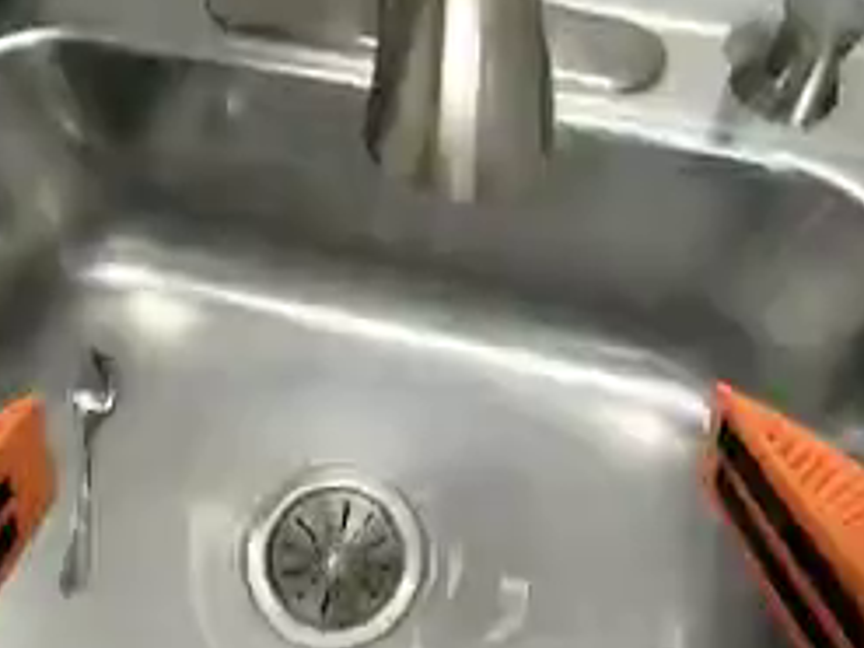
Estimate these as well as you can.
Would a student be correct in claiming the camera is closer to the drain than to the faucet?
no
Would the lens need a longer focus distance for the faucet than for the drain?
no
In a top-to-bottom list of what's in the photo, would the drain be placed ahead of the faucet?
no
